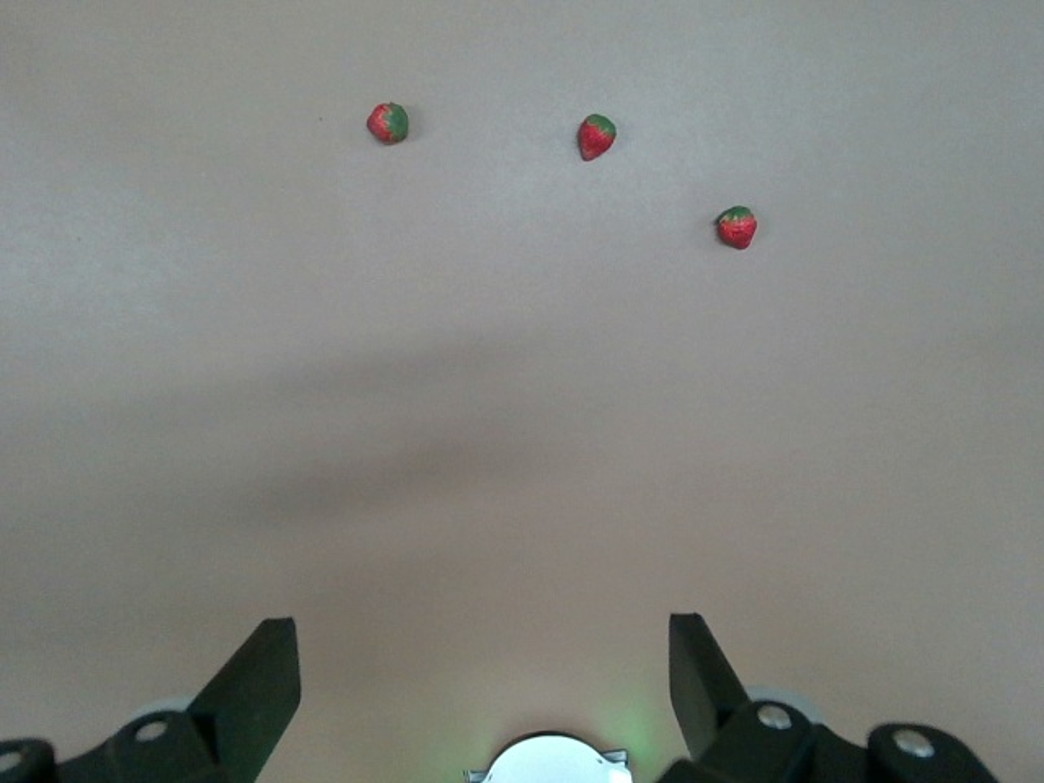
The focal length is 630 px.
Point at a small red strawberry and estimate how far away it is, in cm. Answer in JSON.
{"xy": [596, 134], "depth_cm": 54.2}
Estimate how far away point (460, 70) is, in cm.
54.9
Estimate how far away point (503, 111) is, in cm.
55.8
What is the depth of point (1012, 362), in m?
0.62
